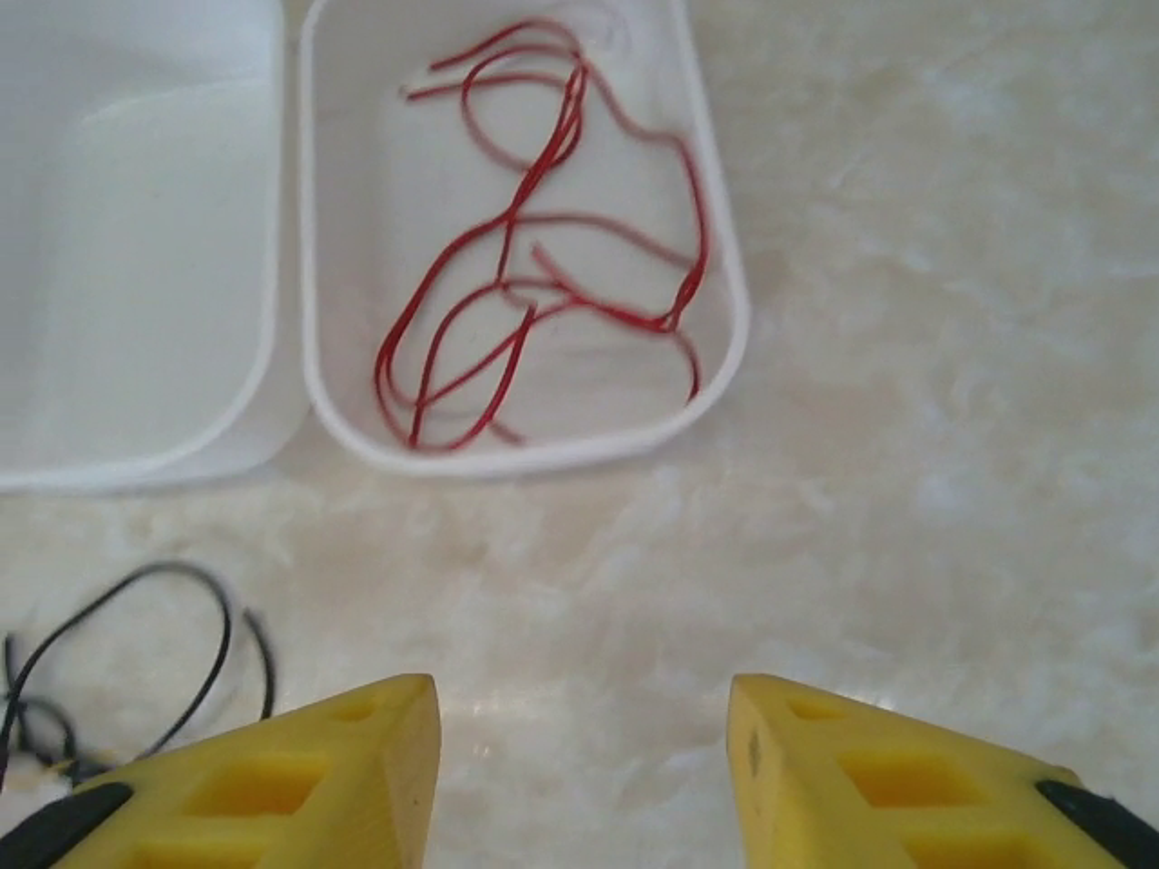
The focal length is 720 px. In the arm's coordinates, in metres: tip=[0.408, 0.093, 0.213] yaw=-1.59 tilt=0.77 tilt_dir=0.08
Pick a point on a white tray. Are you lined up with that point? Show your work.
White tray: at (527, 455)
Spot straight below the gripper: (630, 684)
Offset right in the picture ≈ -0.030 m
Offset up in the picture ≈ 0.076 m
Picture right, in the arm's axes = (cos(yaw), sin(yaw)) = (cos(-1.59), sin(-1.59)) = (-0.019, -1.000)
Picture up, in the arm's axes = (-sin(yaw), cos(yaw)) = (1.000, -0.019)
Move = offset right * picture right + offset up * picture up = -0.030 * (-0.019, -1.000) + 0.076 * (1.000, -0.019) = (0.077, 0.029) m
Goal = tip + move = (0.408, 0.093) + (0.077, 0.029) = (0.485, 0.122) m
Distance to move = sqrt(0.077^2 + 0.029^2) = 0.082 m
Lined up (within 0.02 m)? 0.082 >= 0.02, so no
